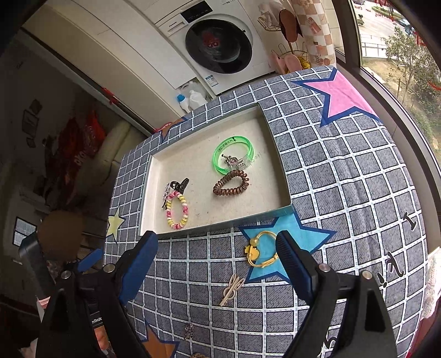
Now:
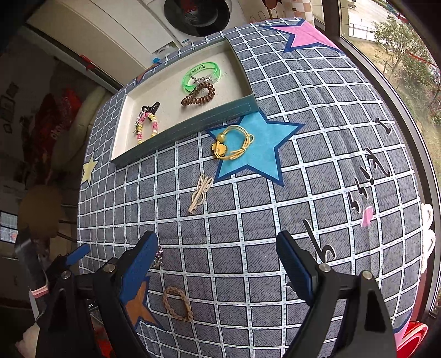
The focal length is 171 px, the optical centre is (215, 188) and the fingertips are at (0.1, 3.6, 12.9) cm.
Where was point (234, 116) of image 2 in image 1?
[268, 218]
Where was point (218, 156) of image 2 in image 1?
[251, 262]
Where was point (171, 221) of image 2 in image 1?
[202, 307]
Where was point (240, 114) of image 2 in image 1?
[275, 216]
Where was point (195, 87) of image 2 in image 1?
[228, 172]
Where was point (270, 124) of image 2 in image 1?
[303, 230]
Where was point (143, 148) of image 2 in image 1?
[173, 233]
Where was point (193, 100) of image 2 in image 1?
[225, 191]
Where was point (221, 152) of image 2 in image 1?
[254, 257]
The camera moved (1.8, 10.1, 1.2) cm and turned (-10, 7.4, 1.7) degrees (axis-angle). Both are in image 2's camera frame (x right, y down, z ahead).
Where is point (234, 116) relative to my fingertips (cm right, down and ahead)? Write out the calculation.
Match in image 1: (268, 218)
Lens distortion: too large to triangulate
Estimated depth ≈ 22.4 cm
Right of the camera ≈ 2.6 cm
Down from the camera ≈ -10.1 cm
From the fingertips = (right, down, depth) − fingertips = (2.6, -10.1, 22.4) − (0.1, 3.6, 12.9) = (2.5, -13.7, 9.5) cm
Would the fingertips close on that exact spot? no
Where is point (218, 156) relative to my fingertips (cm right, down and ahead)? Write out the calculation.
Match in image 1: (251, 262)
Lens distortion: too large to triangulate
Estimated depth ≈ 21.5 cm
Right of the camera = (x − centre x) × depth ÷ focal length = (218 − 215) × 21.5 ÷ 171 = 0.4 cm
Down from the camera = (y − centre y) × depth ÷ focal length = (156 − 188) × 21.5 ÷ 171 = -4.0 cm
From the fingertips = (right, down, depth) − fingertips = (0.4, -4.0, 21.5) − (0.1, 3.6, 12.9) = (0.3, -7.6, 8.6) cm
Would the fingertips close on that exact spot? no
